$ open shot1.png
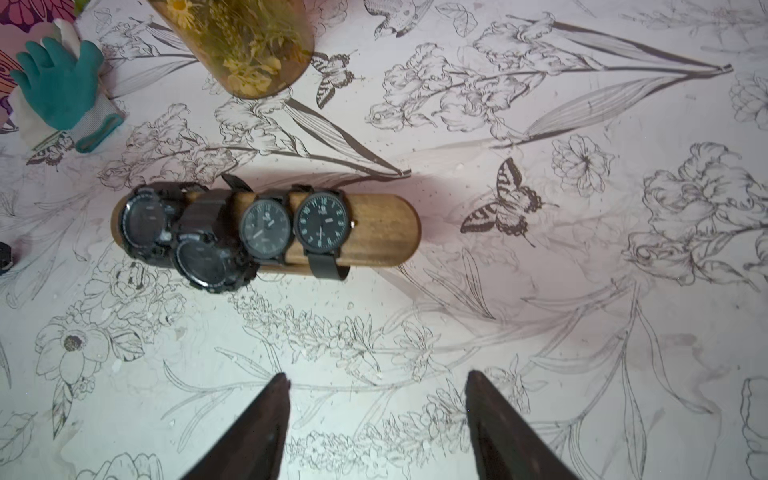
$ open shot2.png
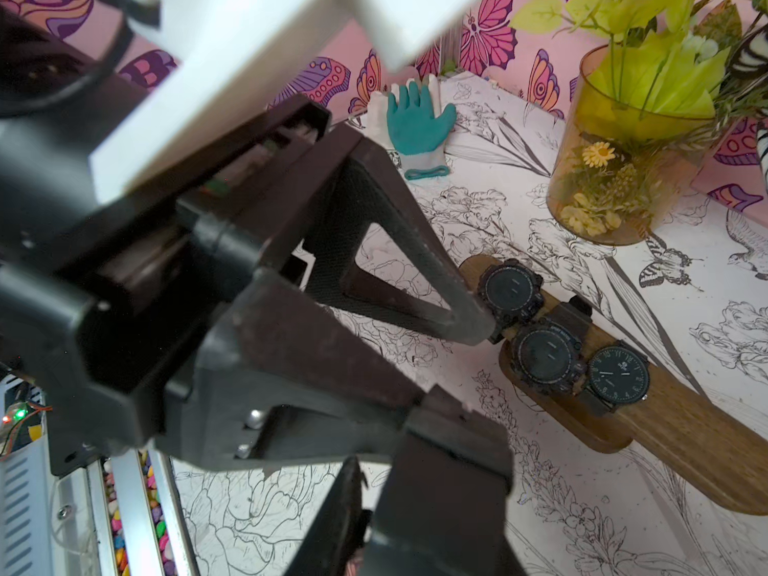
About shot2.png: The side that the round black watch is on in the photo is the right.
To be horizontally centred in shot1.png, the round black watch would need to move right.
